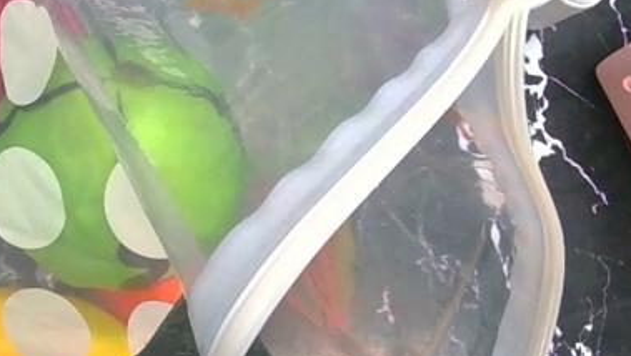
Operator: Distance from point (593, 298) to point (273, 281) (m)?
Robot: 0.346 m
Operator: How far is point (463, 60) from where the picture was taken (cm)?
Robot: 8.4 cm
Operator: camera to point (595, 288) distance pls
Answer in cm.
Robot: 39.0 cm
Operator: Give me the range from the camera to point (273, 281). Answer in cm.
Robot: 8.0 cm
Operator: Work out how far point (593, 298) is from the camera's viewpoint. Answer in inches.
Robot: 15.3 in
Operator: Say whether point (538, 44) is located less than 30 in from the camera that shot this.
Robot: Yes
